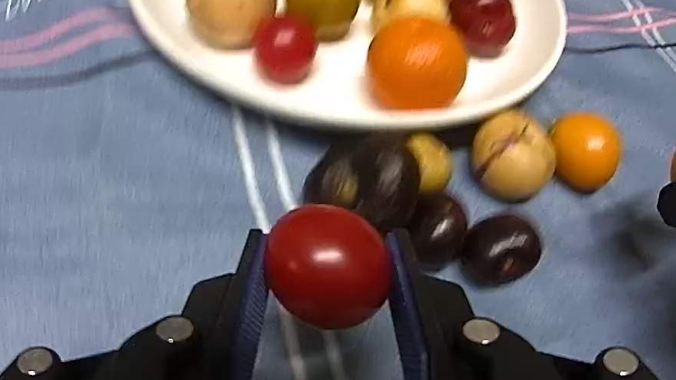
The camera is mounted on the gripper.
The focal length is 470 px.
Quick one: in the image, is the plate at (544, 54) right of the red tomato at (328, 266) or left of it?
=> right
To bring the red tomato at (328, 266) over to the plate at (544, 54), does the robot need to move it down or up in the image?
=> up
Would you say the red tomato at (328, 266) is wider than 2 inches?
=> no
